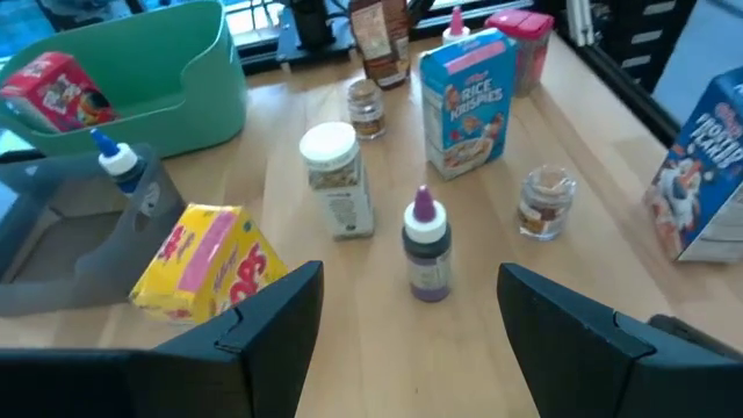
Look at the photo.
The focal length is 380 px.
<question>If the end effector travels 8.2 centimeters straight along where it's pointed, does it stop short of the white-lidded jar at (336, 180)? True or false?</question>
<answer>true</answer>
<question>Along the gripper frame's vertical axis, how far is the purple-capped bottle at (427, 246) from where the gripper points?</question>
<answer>down 5.2 centimeters</answer>
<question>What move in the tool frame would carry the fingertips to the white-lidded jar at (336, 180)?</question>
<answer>left 4.2 centimeters, down 2.3 centimeters, forward 19.6 centimeters</answer>
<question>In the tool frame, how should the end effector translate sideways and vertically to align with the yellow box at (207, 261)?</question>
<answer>left 10.9 centimeters, down 4.6 centimeters</answer>
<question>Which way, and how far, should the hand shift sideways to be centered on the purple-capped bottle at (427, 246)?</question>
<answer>right 2.5 centimeters</answer>
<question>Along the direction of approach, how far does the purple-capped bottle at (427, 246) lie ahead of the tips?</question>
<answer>13.4 centimeters</answer>
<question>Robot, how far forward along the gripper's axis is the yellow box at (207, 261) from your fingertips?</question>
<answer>9.9 centimeters</answer>
